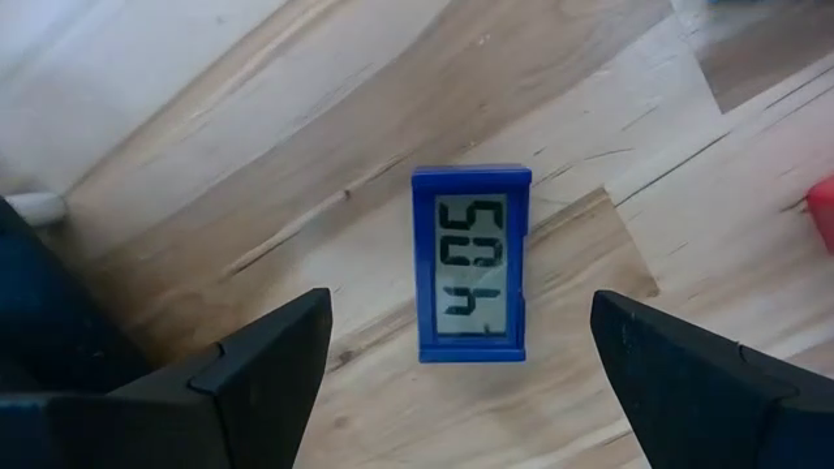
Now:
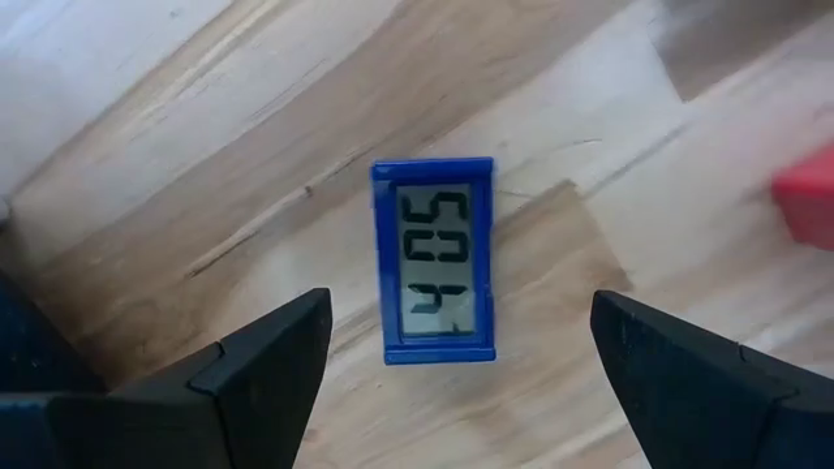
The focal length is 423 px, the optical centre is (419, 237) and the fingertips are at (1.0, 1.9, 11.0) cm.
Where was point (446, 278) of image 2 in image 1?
[480, 282]
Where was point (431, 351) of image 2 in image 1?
[464, 350]
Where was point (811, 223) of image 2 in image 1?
out of view
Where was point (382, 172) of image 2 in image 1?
[422, 182]
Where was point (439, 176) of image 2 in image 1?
[477, 187]
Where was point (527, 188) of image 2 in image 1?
[561, 195]
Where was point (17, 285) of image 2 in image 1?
[74, 278]
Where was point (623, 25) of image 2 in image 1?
[664, 35]
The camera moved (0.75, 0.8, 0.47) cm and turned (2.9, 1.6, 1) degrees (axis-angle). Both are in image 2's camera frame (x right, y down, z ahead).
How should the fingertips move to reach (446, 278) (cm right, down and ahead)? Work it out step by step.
Match in image 1: (480, 282)
Lens distortion: small
With the camera's turn undone = (480, 282) rotated by (-2.9, -1.6, -1) degrees = (469, 303)
Shift in y = 303 - 278 = 25 px
Pixels from centre = 303 - 237 = 66 px
Depth = (focal length * move down - pixels from centre * move ahead) / shift = (423 * 0.8 - 66 * 0.47) / 25 = (338.4 - 31.02) / 25 = 307.38 / 25 = 12.3 cm
Right of the camera = (x - centre x) * depth / focal length = (446 - 419) * 12.3 / 423 = 0.8 cm
Down from the camera = (y - centre y) * depth / focal length = (278 - 237) * 12.3 / 423 = 1.2 cm
From the fingertips = (right, down, depth) - fingertips = (0.8, 1.2, 12.3) - (1.0, 1.9, 11.0) = (-0.2, -0.7, 1.3) cm
Would closing now pinch that exact spot? no
